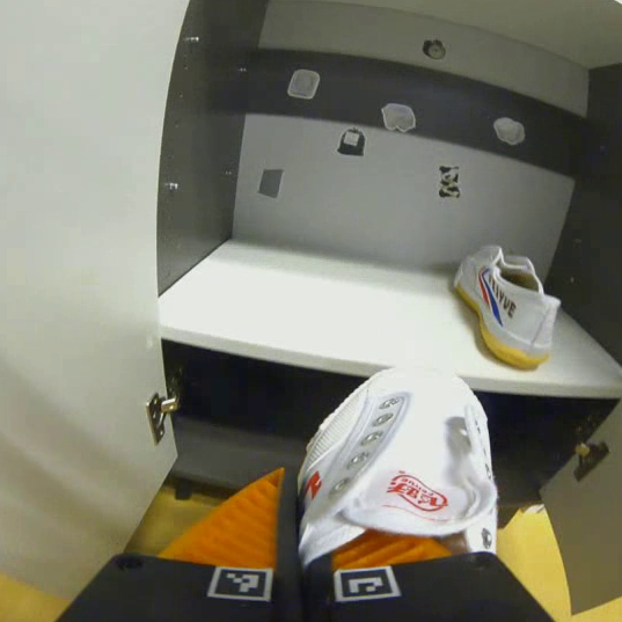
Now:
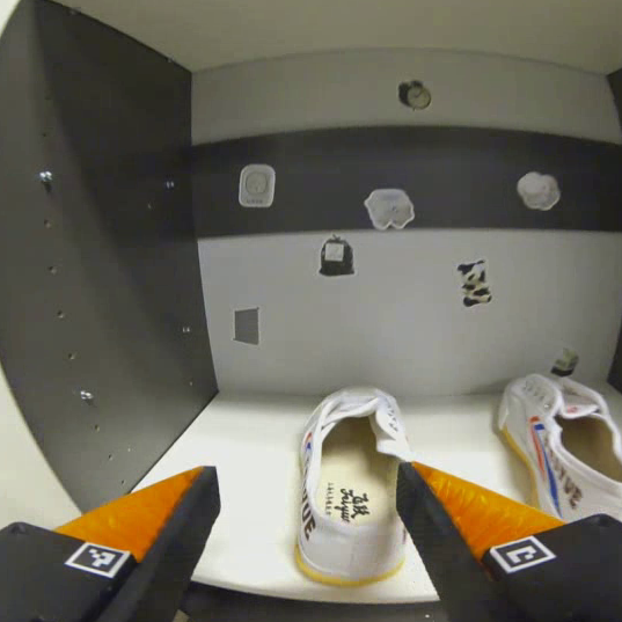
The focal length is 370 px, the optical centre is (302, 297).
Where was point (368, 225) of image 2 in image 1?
[381, 125]
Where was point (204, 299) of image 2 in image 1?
[240, 157]
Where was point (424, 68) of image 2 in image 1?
[447, 34]
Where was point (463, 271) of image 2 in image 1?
[443, 171]
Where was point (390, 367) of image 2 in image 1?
[375, 232]
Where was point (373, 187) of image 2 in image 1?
[389, 101]
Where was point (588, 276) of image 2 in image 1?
[537, 198]
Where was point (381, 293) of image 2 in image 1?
[380, 175]
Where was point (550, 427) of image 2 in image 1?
[493, 269]
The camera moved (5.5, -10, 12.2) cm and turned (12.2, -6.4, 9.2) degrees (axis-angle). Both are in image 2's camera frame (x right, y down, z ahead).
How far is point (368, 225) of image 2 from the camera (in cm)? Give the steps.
Same point in image 1: (381, 125)
Lens distortion: too large to triangulate
Depth by eye ≈ 35.2 cm
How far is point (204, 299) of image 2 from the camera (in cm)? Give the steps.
Same point in image 1: (240, 157)
Lens distortion: too large to triangulate
Depth by eye ≈ 40.8 cm
